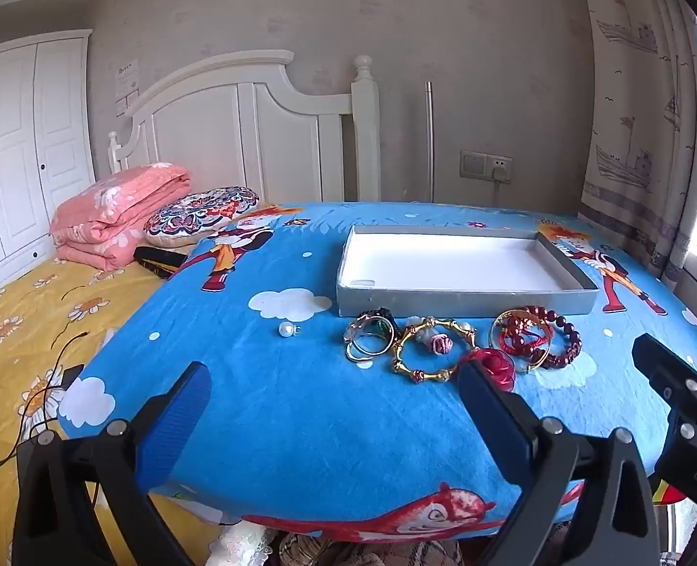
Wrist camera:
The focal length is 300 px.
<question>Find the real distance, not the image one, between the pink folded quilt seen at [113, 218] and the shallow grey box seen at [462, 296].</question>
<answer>1045 mm.</answer>
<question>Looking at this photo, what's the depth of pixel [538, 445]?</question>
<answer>60 mm.</answer>
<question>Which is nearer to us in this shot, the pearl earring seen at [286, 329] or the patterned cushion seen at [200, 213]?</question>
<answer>The pearl earring.</answer>
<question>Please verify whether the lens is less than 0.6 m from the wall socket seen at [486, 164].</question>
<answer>No.</answer>
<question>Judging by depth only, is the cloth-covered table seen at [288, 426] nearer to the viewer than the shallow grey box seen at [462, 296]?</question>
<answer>Yes.</answer>
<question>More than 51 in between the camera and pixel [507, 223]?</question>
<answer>No.</answer>
